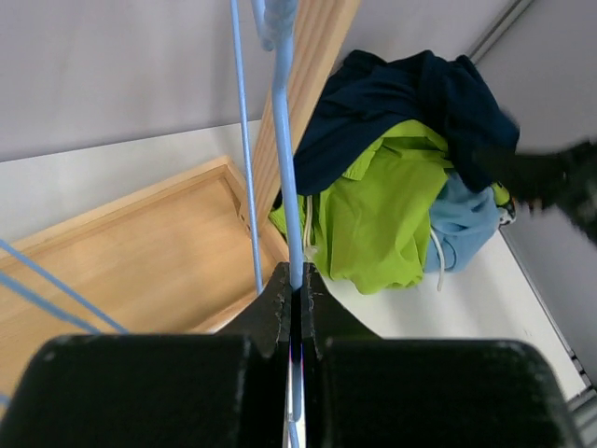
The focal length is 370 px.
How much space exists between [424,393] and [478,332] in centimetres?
74.5

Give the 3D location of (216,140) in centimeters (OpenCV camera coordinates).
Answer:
(-15.9, -15.8, 68.2)

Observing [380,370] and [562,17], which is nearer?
[380,370]

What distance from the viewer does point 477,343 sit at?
33 mm

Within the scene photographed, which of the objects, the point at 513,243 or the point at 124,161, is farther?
the point at 513,243

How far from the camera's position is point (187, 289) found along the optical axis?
0.56 meters

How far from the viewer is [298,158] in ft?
1.78

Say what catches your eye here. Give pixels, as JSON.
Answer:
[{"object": "bare light blue hanger", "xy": [284, 168]}]

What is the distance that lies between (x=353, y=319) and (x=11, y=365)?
0.57 m

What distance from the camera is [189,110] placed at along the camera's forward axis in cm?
63.4

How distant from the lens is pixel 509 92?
76.5cm

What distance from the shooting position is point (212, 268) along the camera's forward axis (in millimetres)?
583

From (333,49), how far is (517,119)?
67.1 cm

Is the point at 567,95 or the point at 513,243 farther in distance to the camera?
the point at 513,243

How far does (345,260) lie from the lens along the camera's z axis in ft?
1.76

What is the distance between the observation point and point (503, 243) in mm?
776

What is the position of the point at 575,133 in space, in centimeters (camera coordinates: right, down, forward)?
(51.3, -16.9, 67.2)

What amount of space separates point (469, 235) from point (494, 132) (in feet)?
0.54
